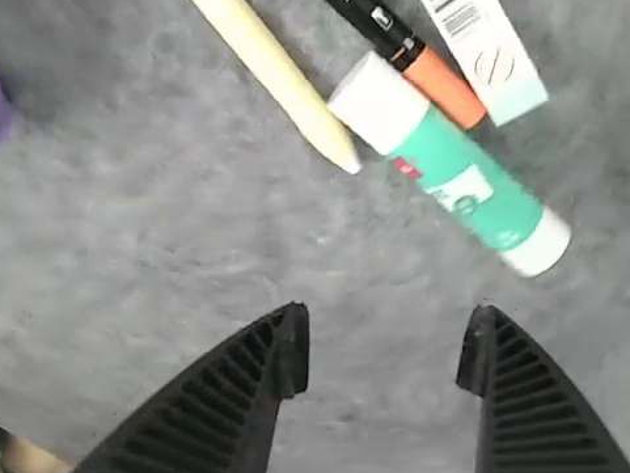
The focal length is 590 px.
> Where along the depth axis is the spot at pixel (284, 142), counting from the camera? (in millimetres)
approximately 184 millimetres
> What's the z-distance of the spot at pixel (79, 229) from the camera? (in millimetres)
approximately 206 millimetres
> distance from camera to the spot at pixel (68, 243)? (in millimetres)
approximately 208 millimetres
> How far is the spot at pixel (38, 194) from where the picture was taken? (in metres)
approximately 0.201 metres
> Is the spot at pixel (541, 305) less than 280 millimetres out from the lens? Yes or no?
yes
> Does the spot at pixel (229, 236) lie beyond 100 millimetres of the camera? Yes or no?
yes
